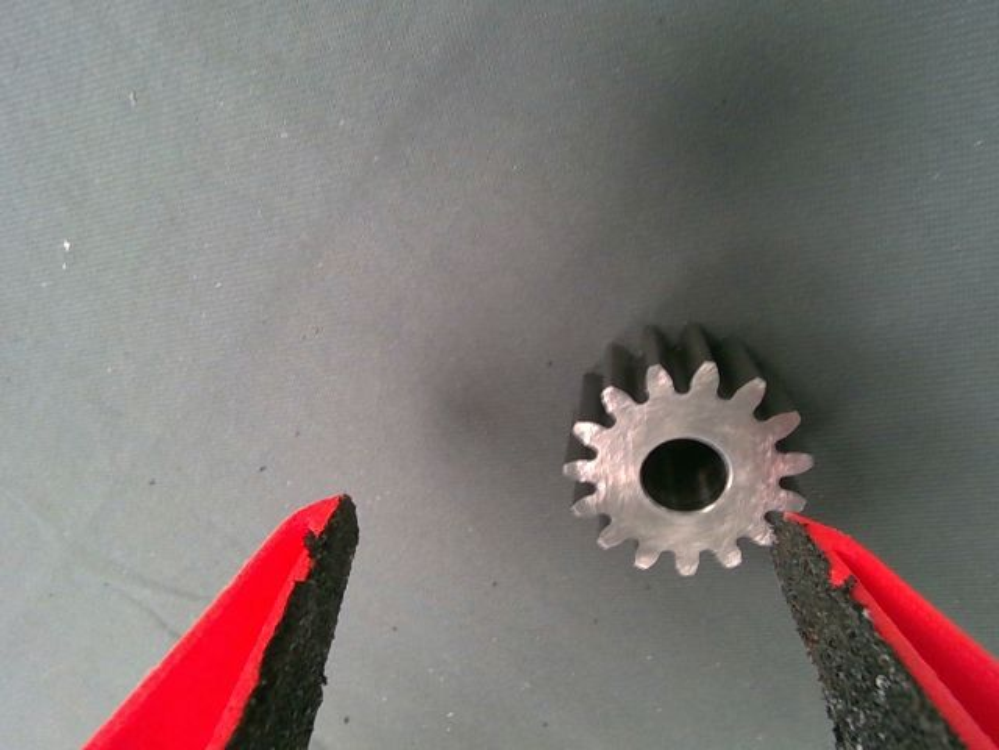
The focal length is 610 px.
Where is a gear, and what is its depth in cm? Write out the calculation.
Pixel: (678, 461)
Edges: (605, 516), (765, 383)
Apparent size = √((765 − 605)² + (516 − 383)²) = 208 px
Physical size ≈ 3.7 cm
Depth = focal length × physical size / apparent size = 610 × 3.7 / 208 = 10.9 cm
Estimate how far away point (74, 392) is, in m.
0.152
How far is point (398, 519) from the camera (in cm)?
14.9
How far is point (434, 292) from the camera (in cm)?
12.6
